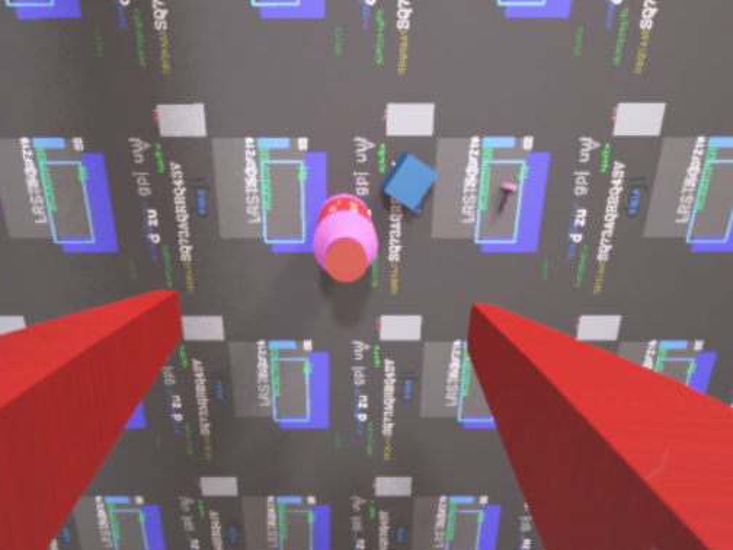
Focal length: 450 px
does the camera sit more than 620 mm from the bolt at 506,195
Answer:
no
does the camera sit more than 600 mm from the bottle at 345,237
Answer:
no
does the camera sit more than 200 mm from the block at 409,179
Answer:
yes
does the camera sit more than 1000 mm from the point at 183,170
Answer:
no
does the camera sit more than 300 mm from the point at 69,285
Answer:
yes
